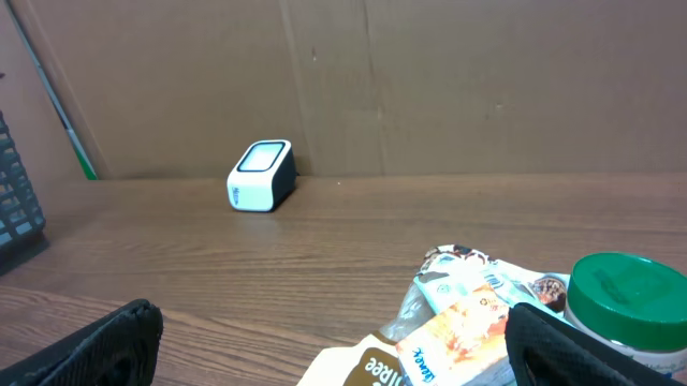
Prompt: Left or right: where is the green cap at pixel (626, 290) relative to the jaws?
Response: Right

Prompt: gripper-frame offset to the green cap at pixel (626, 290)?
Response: Right by 0.181 metres, down by 0.077 metres, forward by 0.103 metres

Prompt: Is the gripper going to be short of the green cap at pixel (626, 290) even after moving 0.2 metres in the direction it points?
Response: No

